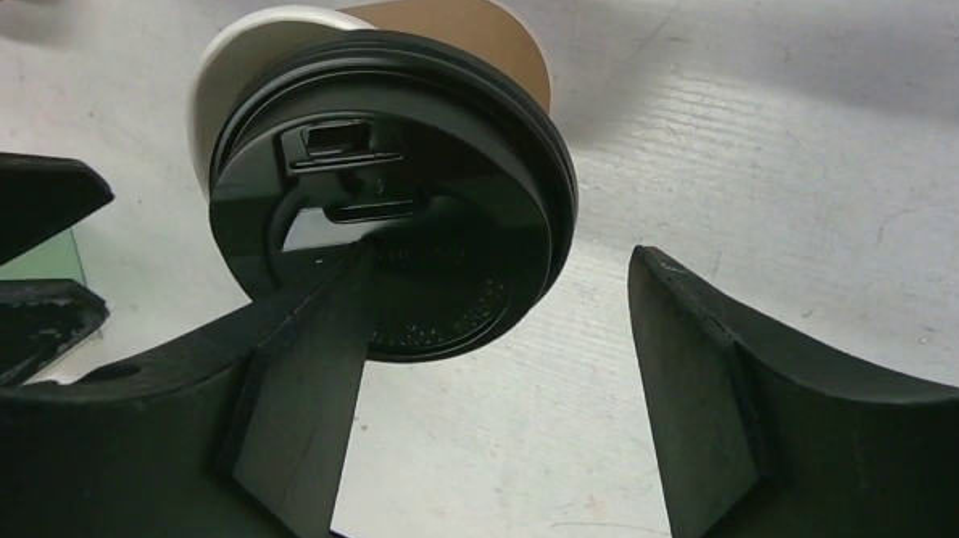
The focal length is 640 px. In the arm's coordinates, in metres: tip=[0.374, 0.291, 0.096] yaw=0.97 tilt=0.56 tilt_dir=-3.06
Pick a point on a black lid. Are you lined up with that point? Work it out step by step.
Black lid: pixel (384, 139)
Going straight down, the gripper lands at: (499, 256)
Error right in the picture ≈ -0.019 m
Error up in the picture ≈ 0.033 m
Picture right, in the arm's axes = (cos(yaw), sin(yaw)) = (cos(0.97), sin(0.97)) = (0.565, 0.825)
Picture up, in the arm's axes = (-sin(yaw), cos(yaw)) = (-0.825, 0.565)
Move = error right * picture right + error up * picture up = -0.019 * (0.565, 0.825) + 0.033 * (-0.825, 0.565) = (-0.038, 0.003) m
Target = tip + move = (0.374, 0.291) + (-0.038, 0.003) = (0.336, 0.294) m
Distance to move = sqrt((-0.038)^2 + 0.003^2) = 0.038 m
Lined up (within 0.02 m)? 0.038 >= 0.02, so no
